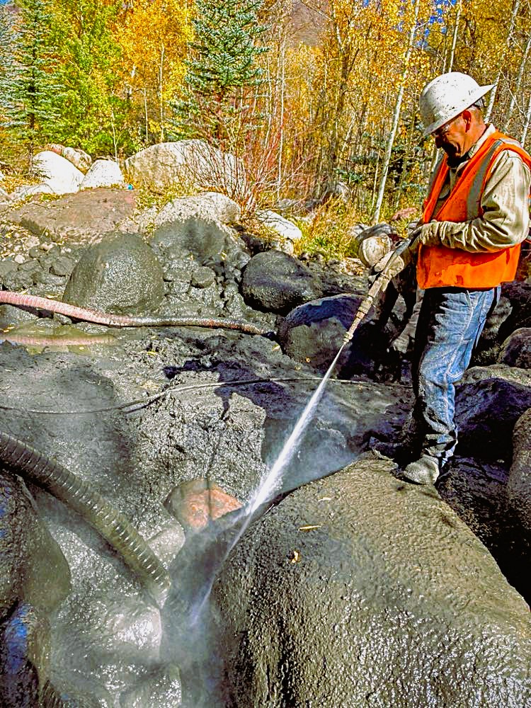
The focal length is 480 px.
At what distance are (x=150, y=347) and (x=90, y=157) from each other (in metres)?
10.8

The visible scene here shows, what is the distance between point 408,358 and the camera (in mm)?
6289

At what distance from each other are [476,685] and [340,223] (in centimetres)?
1116

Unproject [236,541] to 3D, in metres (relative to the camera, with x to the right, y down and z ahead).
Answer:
(-0.21, 1.34, 3.42)

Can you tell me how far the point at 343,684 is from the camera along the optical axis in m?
2.13

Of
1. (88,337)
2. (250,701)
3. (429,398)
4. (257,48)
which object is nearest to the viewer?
(250,701)

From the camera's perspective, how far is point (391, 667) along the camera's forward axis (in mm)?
2148

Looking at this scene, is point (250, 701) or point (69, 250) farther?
point (69, 250)

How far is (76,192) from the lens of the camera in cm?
1052

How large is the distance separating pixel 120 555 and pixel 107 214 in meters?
7.86

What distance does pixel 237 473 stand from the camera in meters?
4.09

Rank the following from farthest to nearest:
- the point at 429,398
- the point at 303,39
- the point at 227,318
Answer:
the point at 303,39 > the point at 227,318 > the point at 429,398

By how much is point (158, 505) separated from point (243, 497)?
2.30 feet

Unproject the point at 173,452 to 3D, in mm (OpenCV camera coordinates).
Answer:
(-786, 847, 4105)

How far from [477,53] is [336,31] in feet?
33.6

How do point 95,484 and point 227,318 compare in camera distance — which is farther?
point 227,318

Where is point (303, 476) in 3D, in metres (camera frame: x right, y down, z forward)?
(0.32, 1.04, 4.04)

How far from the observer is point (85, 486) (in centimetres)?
325

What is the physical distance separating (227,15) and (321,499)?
14993 mm

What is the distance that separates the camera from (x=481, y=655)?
206 cm

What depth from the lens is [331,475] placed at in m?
3.33

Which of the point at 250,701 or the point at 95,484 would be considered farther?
the point at 95,484

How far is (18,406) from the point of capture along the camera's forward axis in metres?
4.20
